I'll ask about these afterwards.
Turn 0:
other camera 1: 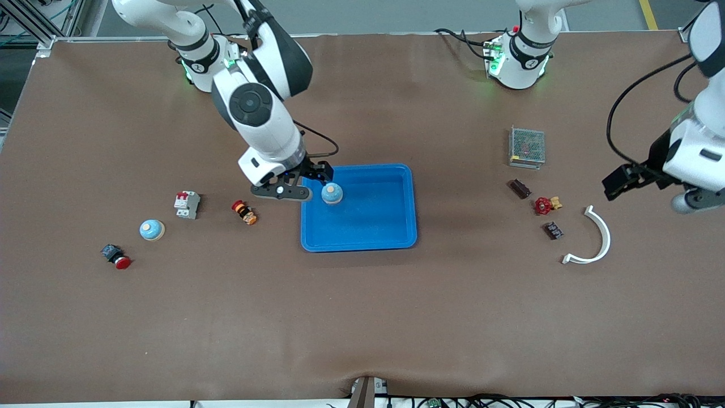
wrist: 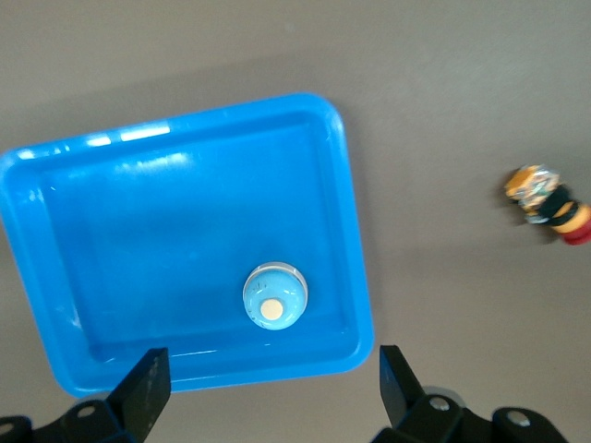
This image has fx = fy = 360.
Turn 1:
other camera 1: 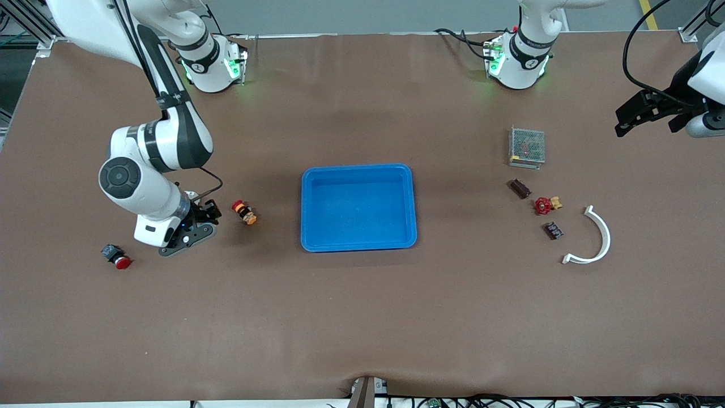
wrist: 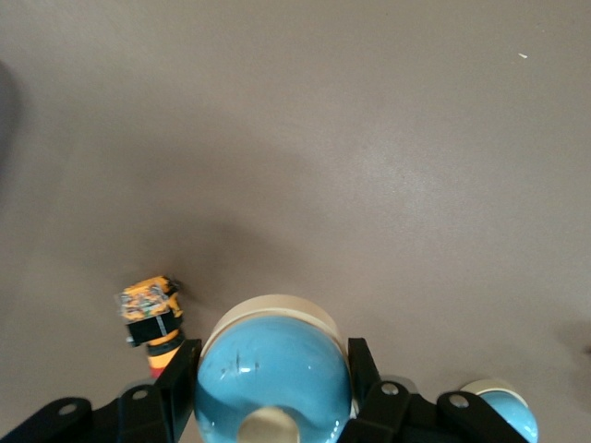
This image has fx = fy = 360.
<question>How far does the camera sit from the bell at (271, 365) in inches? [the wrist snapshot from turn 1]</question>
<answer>4.6 inches</answer>
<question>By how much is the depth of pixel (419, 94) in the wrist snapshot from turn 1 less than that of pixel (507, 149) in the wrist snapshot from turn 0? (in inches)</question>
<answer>2.5 inches</answer>
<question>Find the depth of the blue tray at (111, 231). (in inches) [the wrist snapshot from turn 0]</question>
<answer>14.2 inches</answer>
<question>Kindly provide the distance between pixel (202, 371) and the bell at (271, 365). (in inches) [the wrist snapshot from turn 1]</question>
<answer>1.1 inches</answer>
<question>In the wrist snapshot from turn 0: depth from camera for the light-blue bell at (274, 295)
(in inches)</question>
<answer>12.8 inches</answer>
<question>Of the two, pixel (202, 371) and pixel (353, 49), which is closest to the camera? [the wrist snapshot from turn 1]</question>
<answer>Pixel (202, 371)</answer>
